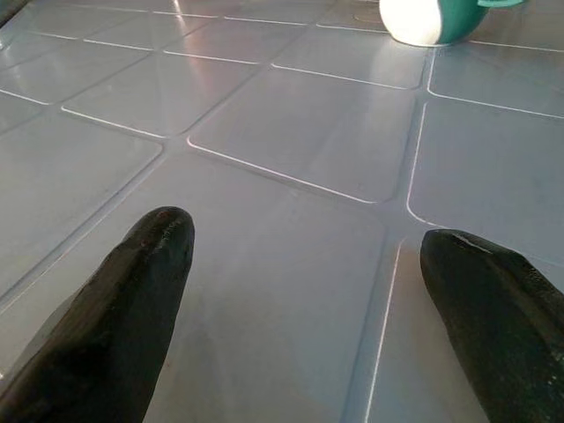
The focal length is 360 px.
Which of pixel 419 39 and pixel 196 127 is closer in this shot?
pixel 196 127

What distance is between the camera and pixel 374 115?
177 millimetres

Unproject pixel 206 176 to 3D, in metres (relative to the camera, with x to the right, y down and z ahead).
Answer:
(-0.032, -0.013, 0.147)

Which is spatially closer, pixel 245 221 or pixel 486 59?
pixel 245 221

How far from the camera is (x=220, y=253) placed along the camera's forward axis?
115 mm

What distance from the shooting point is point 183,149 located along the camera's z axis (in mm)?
164

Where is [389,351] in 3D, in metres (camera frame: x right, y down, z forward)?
(0.026, 0.035, 0.087)

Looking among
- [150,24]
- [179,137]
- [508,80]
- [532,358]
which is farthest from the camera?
[150,24]

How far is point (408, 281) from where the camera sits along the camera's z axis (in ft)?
0.336

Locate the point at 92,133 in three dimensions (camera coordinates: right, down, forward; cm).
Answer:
(-9.9, -3.9, 18.3)

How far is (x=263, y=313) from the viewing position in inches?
3.86

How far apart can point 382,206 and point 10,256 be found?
0.129 meters

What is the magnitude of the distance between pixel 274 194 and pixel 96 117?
126mm

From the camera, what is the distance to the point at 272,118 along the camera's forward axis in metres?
0.181

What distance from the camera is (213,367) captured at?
0.087m

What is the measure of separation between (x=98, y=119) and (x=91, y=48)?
15.0cm

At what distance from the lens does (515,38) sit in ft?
0.808

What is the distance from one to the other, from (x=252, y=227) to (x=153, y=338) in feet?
0.182

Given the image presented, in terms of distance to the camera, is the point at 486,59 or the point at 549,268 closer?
the point at 549,268

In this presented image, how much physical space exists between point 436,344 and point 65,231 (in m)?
0.125

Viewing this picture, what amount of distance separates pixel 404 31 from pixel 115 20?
0.972 ft

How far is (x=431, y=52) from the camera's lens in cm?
23.6

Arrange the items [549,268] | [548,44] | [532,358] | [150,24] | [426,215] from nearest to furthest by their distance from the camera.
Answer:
[532,358] < [549,268] < [426,215] < [548,44] < [150,24]
